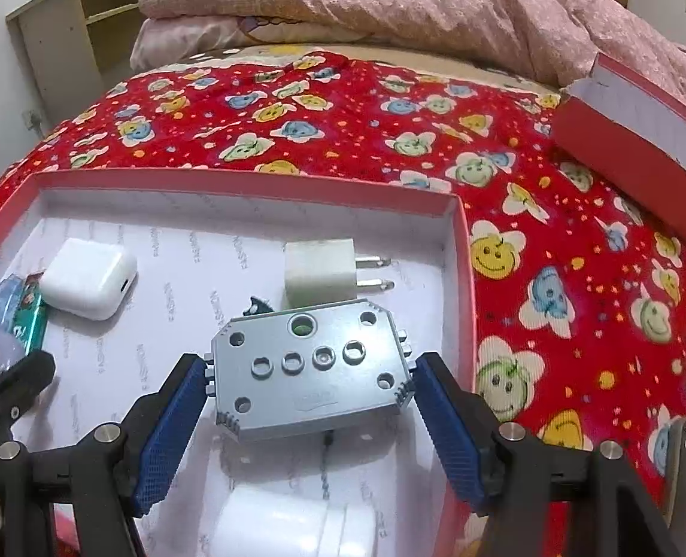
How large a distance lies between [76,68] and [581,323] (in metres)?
1.45

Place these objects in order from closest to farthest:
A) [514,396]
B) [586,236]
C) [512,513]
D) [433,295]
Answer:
[512,513], [514,396], [433,295], [586,236]

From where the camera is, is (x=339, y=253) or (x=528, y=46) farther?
(x=528, y=46)

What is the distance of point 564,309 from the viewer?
6.23 inches

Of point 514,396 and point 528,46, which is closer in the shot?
point 514,396

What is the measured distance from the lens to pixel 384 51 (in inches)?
19.90

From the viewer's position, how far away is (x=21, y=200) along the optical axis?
0.18m

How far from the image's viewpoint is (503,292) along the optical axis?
0.556ft

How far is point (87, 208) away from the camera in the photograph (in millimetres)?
197

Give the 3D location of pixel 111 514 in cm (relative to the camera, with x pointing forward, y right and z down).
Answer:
(4.7, -4.0, 4.4)

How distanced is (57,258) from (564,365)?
257mm

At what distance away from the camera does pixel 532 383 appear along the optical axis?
0.14 metres

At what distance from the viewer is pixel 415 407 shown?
0.446 ft

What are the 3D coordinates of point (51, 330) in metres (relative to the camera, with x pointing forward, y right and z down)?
(0.149, -0.153, 0.030)

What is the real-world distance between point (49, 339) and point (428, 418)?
7.24 inches

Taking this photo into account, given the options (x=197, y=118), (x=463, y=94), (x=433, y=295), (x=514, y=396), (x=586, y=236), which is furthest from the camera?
(x=463, y=94)

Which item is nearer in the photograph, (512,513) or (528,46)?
(512,513)

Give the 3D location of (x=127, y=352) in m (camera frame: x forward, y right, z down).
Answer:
(0.146, -0.098, 0.035)

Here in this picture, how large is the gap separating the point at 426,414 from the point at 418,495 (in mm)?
40

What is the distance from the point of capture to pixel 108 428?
0.07 meters

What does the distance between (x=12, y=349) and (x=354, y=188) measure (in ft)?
0.59

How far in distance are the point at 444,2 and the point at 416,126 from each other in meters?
0.38

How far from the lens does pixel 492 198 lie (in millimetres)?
208
